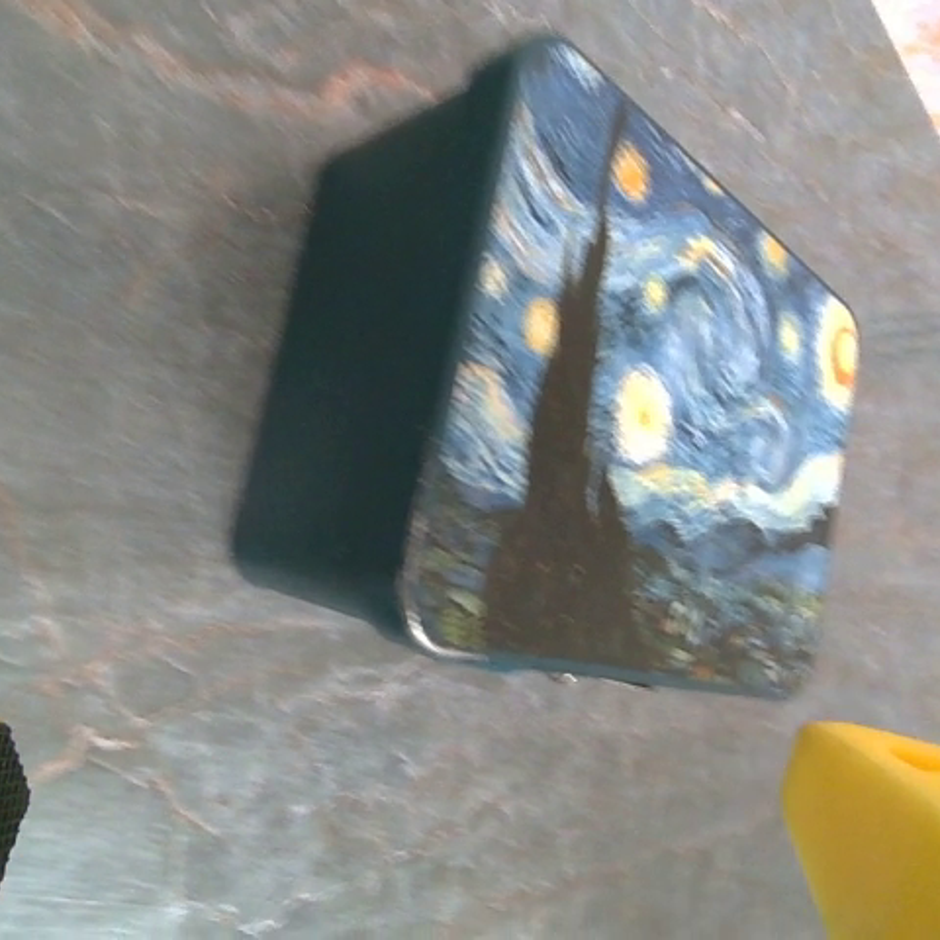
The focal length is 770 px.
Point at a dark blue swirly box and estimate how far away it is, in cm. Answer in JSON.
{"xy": [553, 425], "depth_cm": 16.0}
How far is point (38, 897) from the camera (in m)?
0.170
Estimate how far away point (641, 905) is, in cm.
31.8
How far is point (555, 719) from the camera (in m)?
0.280
